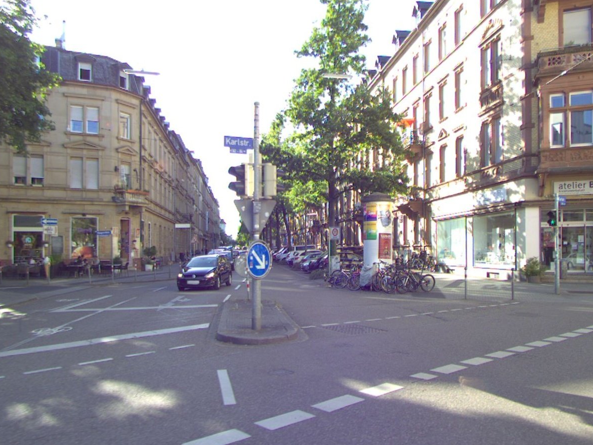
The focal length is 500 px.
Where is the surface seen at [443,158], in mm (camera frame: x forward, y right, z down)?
(31745, 9150, -3813)

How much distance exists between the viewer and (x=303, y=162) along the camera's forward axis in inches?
1060

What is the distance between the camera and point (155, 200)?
1723 inches

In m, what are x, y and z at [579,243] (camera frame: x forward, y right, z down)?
(22.60, 12.53, 0.92)

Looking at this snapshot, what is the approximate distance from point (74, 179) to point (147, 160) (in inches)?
284

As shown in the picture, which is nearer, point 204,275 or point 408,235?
point 204,275

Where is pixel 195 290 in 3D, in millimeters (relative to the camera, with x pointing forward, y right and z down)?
(19652, -4034, 2632)

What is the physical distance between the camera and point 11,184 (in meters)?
31.2

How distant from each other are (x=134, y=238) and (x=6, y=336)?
2696cm

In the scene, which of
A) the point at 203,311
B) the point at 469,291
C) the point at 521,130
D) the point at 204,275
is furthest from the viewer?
the point at 521,130

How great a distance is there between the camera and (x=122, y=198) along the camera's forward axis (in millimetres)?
33635

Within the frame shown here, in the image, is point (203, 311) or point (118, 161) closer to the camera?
point (203, 311)

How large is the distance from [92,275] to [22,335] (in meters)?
22.2

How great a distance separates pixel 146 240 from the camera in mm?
38722

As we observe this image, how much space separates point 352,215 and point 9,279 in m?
33.3

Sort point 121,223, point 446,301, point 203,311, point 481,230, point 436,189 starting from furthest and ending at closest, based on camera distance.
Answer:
point 121,223 > point 436,189 > point 481,230 > point 446,301 > point 203,311

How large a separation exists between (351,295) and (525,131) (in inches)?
447

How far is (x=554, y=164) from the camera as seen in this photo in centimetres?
2089

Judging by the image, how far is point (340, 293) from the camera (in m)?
19.1

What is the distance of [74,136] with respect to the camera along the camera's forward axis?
33027 mm

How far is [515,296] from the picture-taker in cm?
1702

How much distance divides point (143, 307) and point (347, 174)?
15.9 m

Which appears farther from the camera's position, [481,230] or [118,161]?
[118,161]
